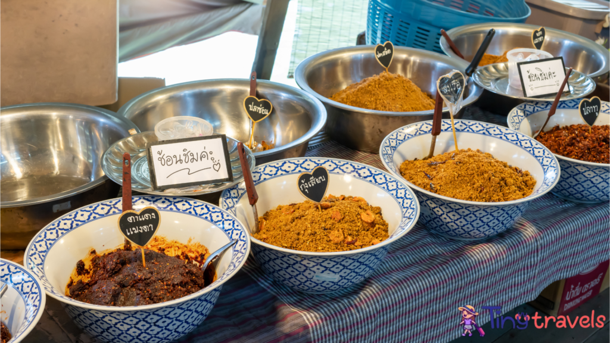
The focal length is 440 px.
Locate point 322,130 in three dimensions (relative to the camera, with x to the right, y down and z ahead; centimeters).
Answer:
(6, -13, 146)

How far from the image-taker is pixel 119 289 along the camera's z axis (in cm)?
69

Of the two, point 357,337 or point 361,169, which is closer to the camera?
point 357,337

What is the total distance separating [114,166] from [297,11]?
11.1 feet

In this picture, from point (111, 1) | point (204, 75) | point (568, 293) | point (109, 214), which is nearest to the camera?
point (109, 214)

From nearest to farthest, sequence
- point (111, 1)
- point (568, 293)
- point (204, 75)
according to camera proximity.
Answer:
point (111, 1) → point (568, 293) → point (204, 75)

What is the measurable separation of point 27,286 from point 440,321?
82 centimetres

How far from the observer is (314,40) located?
164 inches

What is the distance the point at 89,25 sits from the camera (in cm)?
123

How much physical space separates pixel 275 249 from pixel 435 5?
144cm

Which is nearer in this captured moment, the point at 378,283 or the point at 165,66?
the point at 378,283

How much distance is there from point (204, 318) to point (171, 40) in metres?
3.60

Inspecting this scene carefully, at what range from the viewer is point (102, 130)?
3.63ft

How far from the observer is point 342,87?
171 centimetres

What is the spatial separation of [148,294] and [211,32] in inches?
148

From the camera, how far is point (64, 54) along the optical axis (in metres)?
1.24

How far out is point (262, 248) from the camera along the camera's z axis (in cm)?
79

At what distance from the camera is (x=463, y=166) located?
41.0 inches

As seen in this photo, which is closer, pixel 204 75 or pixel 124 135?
pixel 124 135

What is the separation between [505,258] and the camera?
40.9 inches

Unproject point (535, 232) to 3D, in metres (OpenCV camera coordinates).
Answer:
(0.57, 0.15, 1.09)

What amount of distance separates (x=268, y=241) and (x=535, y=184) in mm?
669

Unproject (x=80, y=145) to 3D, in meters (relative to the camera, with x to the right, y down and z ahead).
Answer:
(-0.58, -0.07, 1.14)
